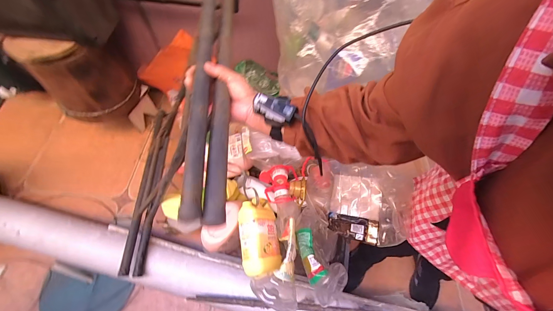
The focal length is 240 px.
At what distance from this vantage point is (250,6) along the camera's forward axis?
0.854 metres

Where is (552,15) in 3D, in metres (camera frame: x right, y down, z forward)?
(0.172, -0.087, 0.149)

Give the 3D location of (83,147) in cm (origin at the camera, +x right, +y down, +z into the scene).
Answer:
(-96.3, -4.1, 119.5)

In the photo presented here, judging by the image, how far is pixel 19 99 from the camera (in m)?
1.280

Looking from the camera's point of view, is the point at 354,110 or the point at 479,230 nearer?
the point at 479,230

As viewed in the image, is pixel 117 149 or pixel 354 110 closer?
pixel 354 110

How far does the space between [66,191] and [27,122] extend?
1.456ft

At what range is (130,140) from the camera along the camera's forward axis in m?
1.272

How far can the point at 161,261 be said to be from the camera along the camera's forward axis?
0.849 metres

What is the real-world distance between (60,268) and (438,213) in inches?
48.60

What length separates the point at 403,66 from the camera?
0.246 metres

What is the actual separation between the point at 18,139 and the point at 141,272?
3.388 feet

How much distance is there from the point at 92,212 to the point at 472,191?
130.0 cm

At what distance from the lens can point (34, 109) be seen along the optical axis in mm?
1292

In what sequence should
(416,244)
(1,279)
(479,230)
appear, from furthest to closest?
(1,279) > (416,244) > (479,230)

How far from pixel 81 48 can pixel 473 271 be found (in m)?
1.159

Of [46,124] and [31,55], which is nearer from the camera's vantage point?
[31,55]

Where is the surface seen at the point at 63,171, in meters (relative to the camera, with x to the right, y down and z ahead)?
(-1.023, 0.077, 1.152)

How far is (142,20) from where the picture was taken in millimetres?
931

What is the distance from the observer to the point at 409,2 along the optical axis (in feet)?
2.278

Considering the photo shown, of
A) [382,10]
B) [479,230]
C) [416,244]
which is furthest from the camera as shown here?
[382,10]

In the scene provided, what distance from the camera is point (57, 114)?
1310 millimetres

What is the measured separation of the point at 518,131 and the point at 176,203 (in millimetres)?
682
